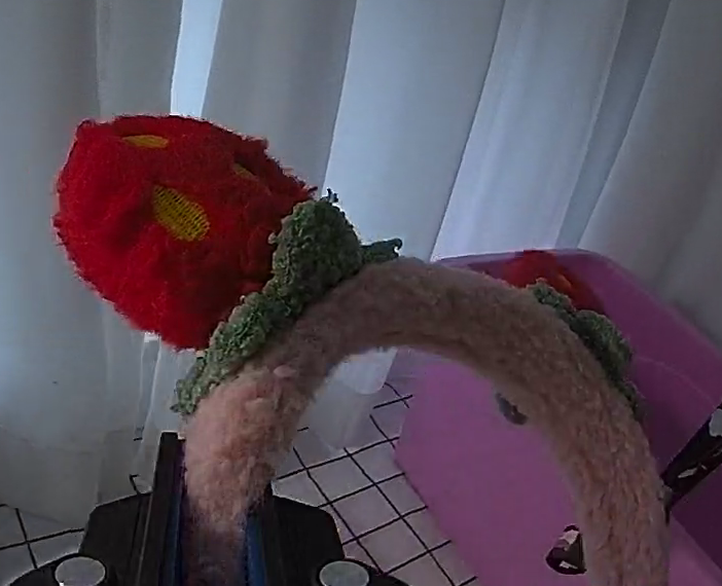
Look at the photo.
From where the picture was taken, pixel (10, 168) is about 276 mm away.
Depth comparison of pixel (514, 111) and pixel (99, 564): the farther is pixel (514, 111).
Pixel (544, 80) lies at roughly 497 mm from the camera.
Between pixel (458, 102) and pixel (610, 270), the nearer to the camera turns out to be pixel (458, 102).
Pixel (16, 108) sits 257 mm from the camera.
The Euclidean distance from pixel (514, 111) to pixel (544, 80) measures 38 mm.
